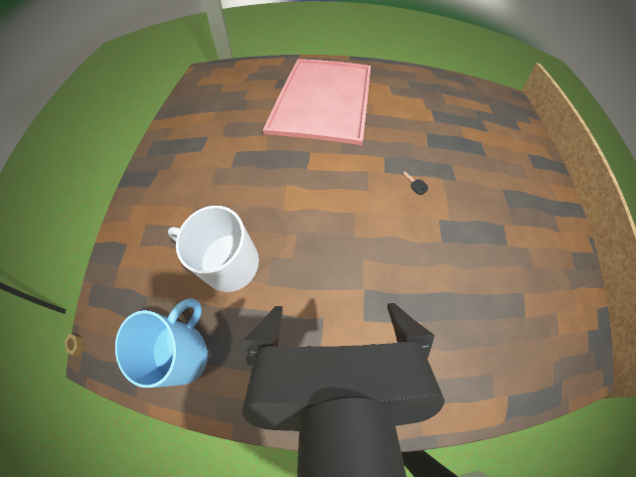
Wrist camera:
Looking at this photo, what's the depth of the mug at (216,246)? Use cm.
37.7 centimetres
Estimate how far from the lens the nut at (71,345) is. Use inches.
11.8 inches
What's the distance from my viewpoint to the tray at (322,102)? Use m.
0.510 metres
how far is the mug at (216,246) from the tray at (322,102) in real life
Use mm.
351 millimetres
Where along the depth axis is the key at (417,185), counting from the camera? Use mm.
420 millimetres
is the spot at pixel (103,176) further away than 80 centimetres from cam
Yep
